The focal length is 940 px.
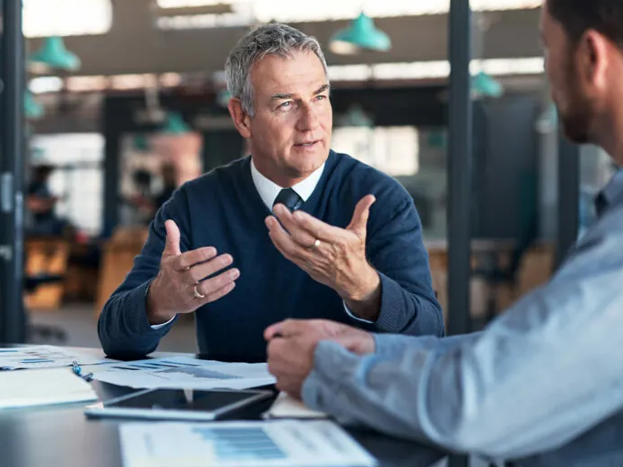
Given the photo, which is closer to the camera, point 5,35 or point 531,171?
point 5,35

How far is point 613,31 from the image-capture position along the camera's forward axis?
1.11m

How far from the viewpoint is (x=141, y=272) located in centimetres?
211

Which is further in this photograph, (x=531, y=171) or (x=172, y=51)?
(x=172, y=51)

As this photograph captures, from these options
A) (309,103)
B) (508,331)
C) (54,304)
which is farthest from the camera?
(54,304)

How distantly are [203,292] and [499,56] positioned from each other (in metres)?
5.17

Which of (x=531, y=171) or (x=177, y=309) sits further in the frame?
(x=531, y=171)

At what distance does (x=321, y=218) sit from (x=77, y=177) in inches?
691

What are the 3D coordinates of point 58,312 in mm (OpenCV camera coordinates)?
(-3198, 1002, 12030)

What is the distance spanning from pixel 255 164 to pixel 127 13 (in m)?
10.2

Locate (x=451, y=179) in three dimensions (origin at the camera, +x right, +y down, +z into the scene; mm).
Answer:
(558, -215, 3730)

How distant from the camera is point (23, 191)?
4.44 meters

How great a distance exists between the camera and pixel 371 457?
106 centimetres

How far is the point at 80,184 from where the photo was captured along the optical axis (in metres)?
19.1

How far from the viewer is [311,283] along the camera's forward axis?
82.1 inches

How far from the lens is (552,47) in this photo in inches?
46.7

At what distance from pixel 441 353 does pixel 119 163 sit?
1642 cm

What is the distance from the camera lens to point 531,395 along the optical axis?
3.21ft

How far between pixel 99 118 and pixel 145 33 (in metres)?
5.36

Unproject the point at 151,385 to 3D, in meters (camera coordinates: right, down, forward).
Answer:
(-0.25, 0.24, 1.47)

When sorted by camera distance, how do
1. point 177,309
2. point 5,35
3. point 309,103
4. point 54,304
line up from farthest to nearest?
point 54,304 → point 5,35 → point 309,103 → point 177,309

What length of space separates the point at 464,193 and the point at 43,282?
4962 mm

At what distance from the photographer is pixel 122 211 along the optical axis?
17.1 meters
